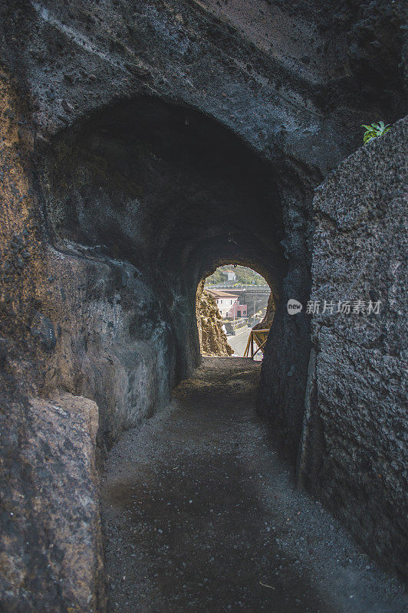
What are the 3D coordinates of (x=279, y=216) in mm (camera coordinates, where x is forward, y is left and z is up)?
(3969, -869, 1037)

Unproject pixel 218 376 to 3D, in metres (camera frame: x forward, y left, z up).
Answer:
(7.33, -0.32, -1.49)

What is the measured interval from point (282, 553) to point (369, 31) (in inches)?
165

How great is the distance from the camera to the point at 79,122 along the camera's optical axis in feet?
10.5

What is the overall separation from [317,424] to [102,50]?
12.4 feet

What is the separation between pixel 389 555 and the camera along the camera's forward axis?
2.04 meters

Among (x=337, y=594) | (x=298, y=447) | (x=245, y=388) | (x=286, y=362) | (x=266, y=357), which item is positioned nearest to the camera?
(x=337, y=594)

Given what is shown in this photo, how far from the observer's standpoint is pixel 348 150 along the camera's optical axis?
330 cm

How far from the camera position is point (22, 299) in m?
2.38

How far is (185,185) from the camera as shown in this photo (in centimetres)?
474

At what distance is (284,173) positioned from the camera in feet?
11.7

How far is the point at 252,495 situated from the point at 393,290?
2182 millimetres

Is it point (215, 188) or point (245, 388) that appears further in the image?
point (245, 388)

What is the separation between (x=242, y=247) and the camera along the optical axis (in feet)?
24.3

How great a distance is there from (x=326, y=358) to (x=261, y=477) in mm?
1497

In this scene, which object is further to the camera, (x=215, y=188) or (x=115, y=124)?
(x=215, y=188)

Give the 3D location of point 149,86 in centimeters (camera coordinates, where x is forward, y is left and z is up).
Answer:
(333, 52, 213)

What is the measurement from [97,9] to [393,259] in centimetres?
339

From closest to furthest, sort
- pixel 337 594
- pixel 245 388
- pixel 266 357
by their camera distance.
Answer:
pixel 337 594
pixel 266 357
pixel 245 388

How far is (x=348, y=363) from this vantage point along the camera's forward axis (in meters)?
2.40

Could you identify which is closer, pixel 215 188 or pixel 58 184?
pixel 58 184

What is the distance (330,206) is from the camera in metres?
2.58

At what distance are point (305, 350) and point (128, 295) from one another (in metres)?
2.17
